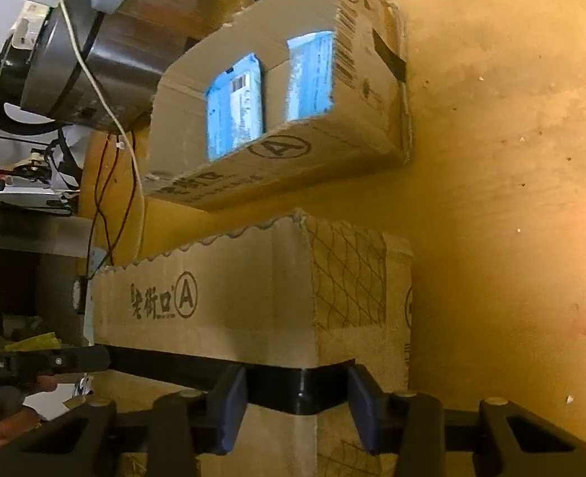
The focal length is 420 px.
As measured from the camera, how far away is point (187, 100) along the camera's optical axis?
1.298 feet

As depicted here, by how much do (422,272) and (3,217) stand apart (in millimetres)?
642

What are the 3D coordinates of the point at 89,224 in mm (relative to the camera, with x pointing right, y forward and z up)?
(-358, 671, 30)

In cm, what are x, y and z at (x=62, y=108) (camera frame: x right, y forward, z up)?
(-28.3, 44.2, 16.7)

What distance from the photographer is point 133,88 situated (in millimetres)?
433

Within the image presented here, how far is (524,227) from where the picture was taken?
194 millimetres

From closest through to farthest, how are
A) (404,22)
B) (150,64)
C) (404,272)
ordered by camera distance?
(404,272) → (404,22) → (150,64)

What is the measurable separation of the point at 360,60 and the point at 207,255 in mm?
139

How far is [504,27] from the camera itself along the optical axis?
212mm

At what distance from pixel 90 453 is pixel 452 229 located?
21.2cm

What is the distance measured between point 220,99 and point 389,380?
30.1 centimetres

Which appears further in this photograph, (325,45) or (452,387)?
(325,45)

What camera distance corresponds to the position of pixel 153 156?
0.37 m

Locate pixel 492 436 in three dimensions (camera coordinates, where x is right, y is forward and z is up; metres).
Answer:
(0.040, 0.068, -0.038)

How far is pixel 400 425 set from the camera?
3.37 inches

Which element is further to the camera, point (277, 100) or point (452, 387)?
point (277, 100)

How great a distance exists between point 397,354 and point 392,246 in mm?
46

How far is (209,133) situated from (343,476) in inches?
12.89

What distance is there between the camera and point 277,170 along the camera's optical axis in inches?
11.01

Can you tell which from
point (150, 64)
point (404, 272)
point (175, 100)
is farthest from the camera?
point (150, 64)

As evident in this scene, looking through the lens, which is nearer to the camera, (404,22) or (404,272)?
(404,272)

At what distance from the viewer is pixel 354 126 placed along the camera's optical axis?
21.1cm

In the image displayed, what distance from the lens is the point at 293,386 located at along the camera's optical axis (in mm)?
129
